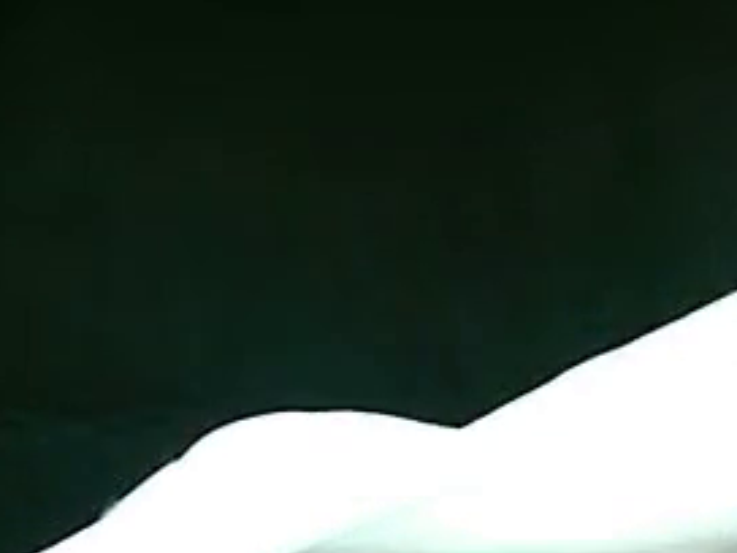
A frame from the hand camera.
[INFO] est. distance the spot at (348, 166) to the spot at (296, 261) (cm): 3.9
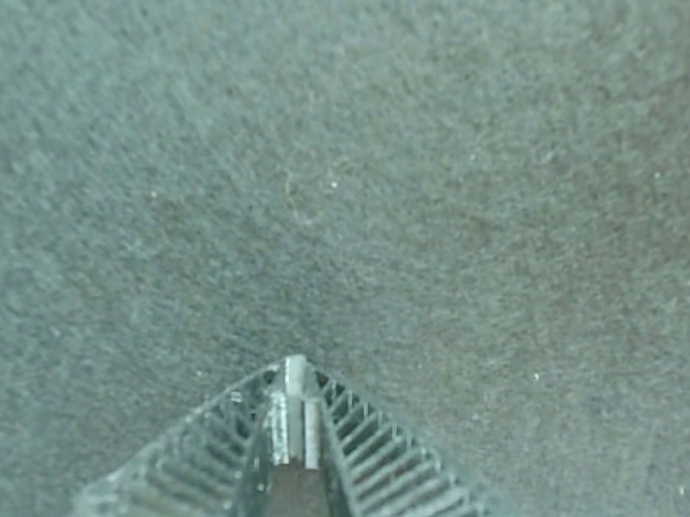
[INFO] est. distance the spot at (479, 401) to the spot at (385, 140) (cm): 5.2
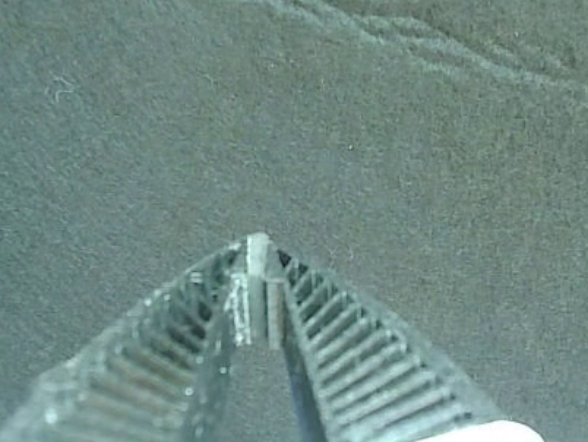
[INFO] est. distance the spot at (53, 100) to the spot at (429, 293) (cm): 14.1
